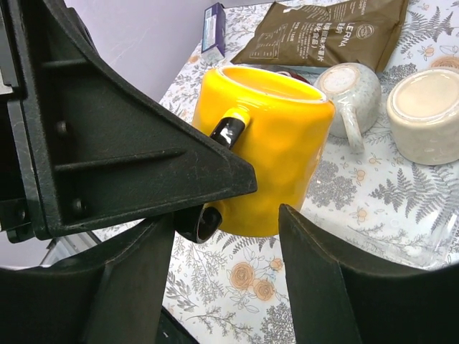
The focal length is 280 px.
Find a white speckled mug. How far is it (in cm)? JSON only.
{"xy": [351, 85], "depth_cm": 36.5}
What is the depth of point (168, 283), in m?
0.482
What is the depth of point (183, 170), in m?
0.119
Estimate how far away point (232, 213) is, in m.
0.158
